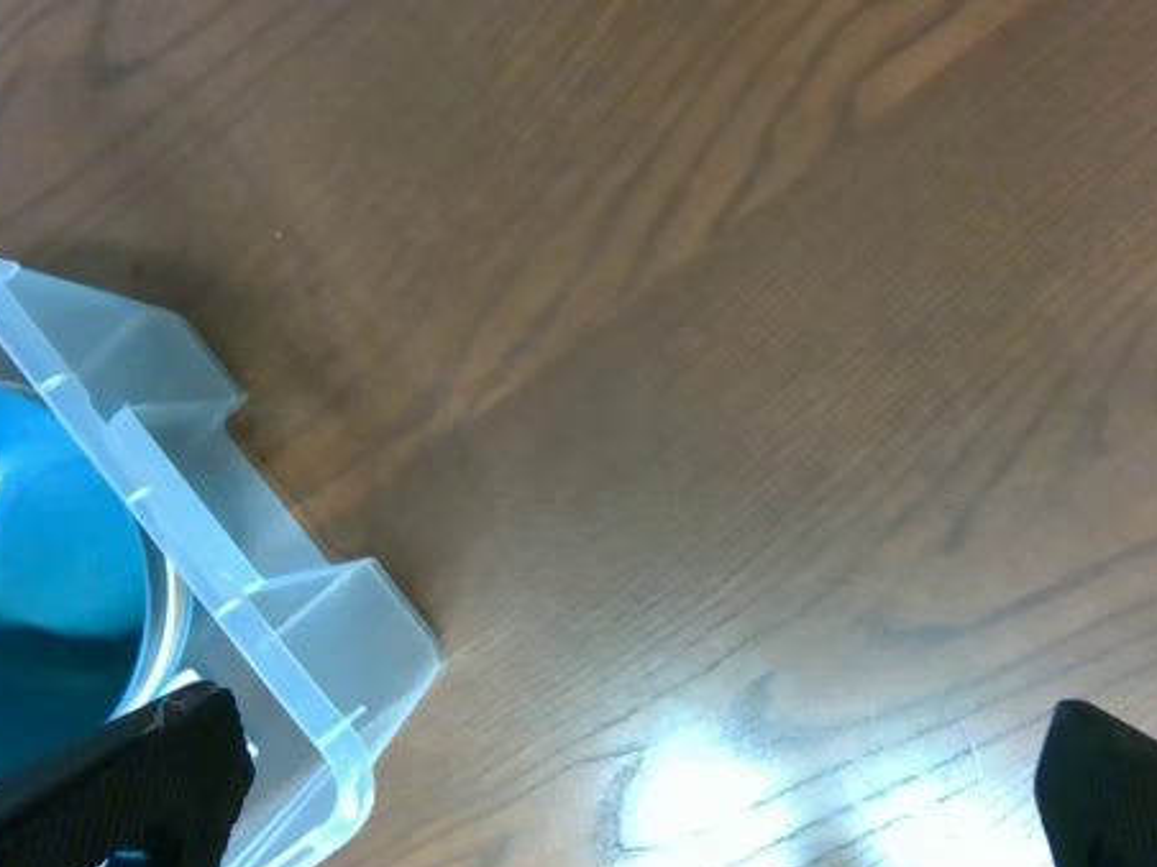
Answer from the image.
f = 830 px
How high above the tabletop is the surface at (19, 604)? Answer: 3.4 centimeters.
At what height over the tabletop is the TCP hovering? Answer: 29.5 centimeters.
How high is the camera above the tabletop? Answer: 38.6 centimeters.
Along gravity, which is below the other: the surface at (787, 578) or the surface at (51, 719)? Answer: The surface at (787, 578).
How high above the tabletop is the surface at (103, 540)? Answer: 3.1 centimeters.
